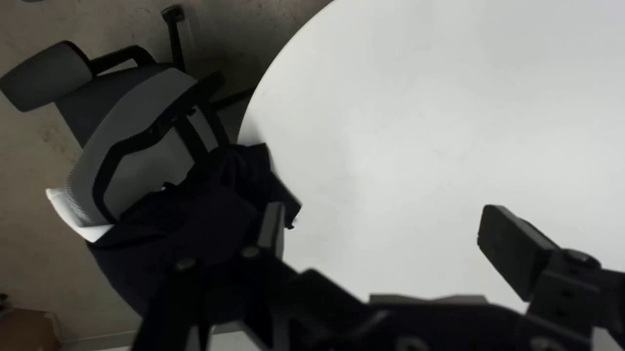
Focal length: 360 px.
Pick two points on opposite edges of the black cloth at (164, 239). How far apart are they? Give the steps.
Actual span ≈ 32.7 cm
Edge pixels: (105, 275), (274, 175)
Apparent span = sqrt((274 - 105)^2 + (275 - 175)^2) = 196 px
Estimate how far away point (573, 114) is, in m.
0.594
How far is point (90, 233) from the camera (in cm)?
44.5
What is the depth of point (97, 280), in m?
2.215
